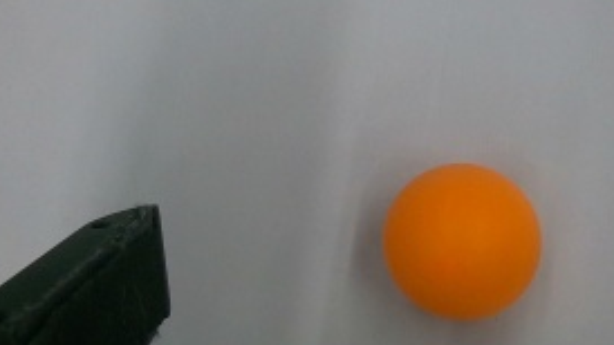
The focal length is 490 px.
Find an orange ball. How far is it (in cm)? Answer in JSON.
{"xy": [462, 243], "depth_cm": 11.3}
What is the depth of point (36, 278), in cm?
6.3
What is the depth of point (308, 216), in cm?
16.0
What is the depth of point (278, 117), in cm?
16.5
